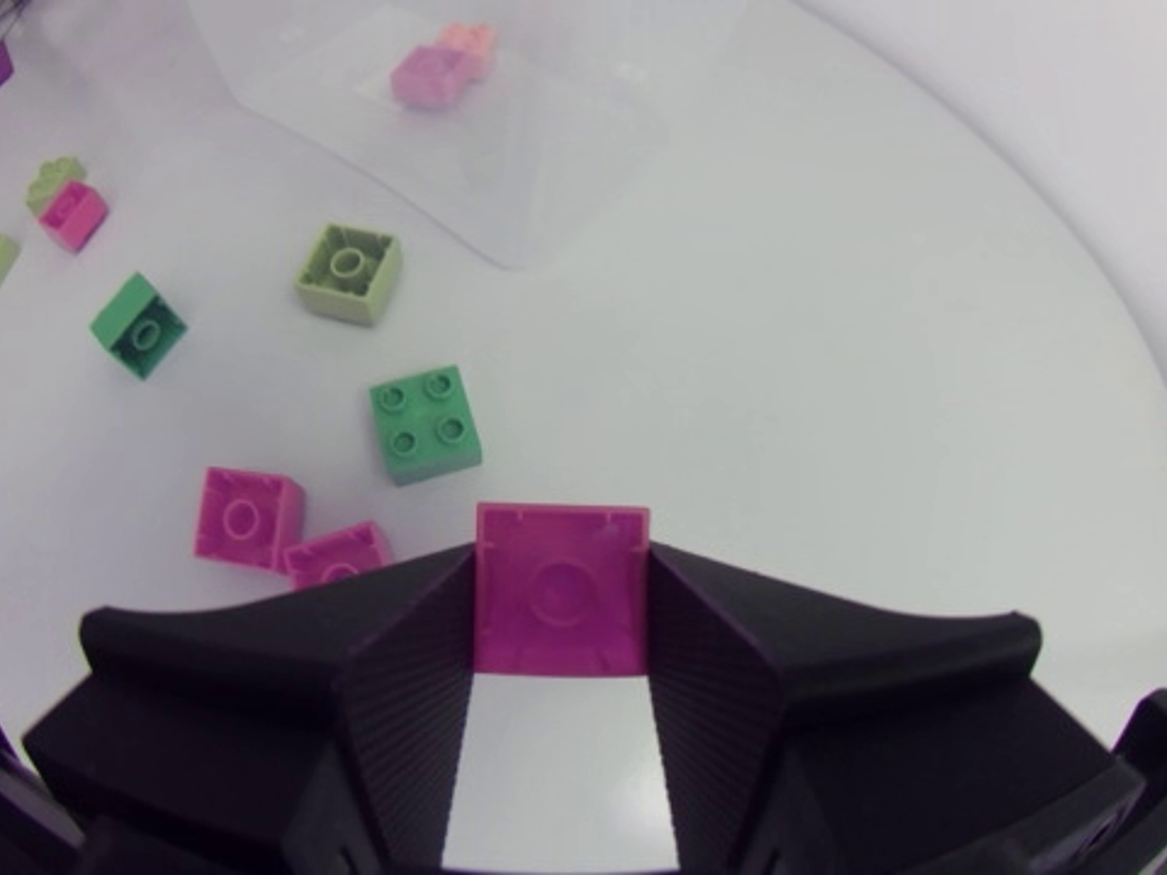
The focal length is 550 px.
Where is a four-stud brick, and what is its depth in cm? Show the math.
Pixel: (424, 419)
Edges: (411, 375), (437, 474)
Span in pixels = sqrt((437 - 411)**2 + (474 - 375)**2) = 102 px
Physical span ~ 3.4 cm
Distance from the camera = focal length * physical span / span in pixels = 550 * 3.4 / 102 = 18.3 cm
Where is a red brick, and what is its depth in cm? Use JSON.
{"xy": [560, 584], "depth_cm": 9.4}
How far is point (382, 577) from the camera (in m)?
0.07
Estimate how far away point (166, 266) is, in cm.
20.4
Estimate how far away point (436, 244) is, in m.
0.22
